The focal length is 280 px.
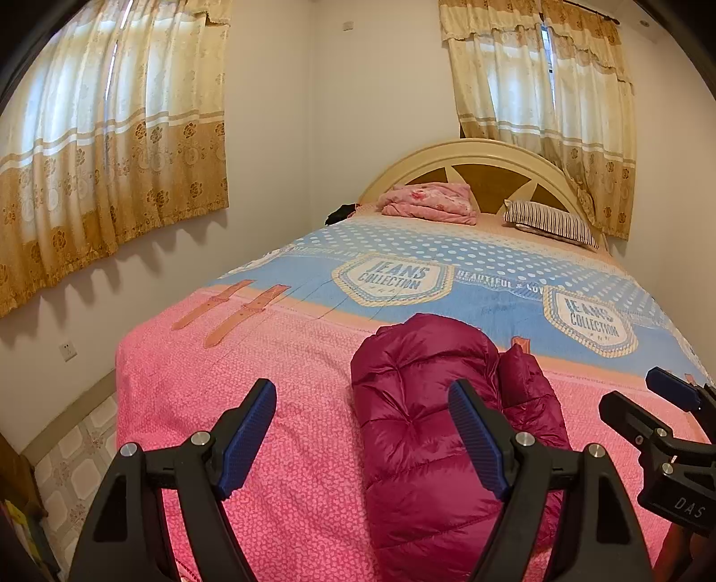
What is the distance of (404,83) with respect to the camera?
4.929 feet

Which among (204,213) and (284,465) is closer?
(284,465)

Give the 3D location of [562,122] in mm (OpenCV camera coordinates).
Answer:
(1354, -1240, 1144)

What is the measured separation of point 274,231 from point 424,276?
5.008 ft

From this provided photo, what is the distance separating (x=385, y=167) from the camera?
73.37 inches

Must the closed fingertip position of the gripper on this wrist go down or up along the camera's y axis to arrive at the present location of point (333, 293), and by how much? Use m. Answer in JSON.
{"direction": "up", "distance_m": 0.069}

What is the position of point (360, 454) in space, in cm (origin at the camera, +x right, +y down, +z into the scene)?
(0.1, 17.0, 28.9)

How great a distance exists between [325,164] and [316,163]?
96 millimetres

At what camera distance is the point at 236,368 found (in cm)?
40.8

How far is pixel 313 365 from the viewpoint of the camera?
422 mm

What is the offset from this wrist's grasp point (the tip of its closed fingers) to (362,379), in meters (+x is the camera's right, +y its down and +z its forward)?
(0.003, 0.051, 0.193)

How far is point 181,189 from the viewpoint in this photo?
3.605 ft

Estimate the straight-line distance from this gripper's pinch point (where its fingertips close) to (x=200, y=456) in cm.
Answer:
8.3

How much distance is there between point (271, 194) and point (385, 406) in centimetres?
188.1

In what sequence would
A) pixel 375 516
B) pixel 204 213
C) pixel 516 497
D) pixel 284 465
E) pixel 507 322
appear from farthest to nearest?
pixel 204 213 > pixel 507 322 > pixel 284 465 > pixel 375 516 > pixel 516 497

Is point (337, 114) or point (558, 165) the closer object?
point (558, 165)

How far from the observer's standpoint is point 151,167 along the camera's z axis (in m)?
0.89

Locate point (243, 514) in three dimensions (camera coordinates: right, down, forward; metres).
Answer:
(-0.126, 0.222, 0.215)

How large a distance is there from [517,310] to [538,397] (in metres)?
0.37

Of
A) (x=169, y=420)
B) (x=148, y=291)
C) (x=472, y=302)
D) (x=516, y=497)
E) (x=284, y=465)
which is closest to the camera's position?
(x=516, y=497)

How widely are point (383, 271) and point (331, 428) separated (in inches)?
20.45

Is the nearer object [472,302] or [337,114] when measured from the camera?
[472,302]

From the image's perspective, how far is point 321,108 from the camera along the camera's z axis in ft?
5.99

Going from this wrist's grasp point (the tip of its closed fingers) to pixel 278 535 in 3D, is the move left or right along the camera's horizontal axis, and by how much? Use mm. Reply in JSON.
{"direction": "left", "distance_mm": 84}

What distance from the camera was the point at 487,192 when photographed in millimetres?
1610

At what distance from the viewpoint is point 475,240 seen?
107.8 cm

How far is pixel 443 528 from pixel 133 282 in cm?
150.1
